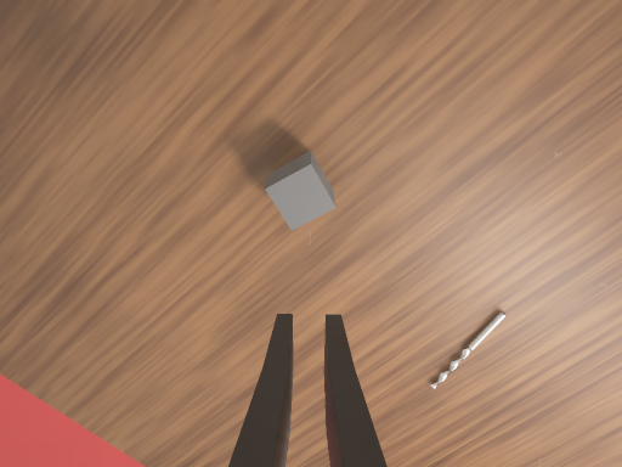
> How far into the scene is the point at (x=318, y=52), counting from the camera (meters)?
About 0.196 m
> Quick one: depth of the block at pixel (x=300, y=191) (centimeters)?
About 19.8 cm
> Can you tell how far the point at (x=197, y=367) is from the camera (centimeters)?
About 27.0 cm
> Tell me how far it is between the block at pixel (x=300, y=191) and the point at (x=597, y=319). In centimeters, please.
About 19.3 cm
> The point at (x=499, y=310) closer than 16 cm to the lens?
No
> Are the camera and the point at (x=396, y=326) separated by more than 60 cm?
No
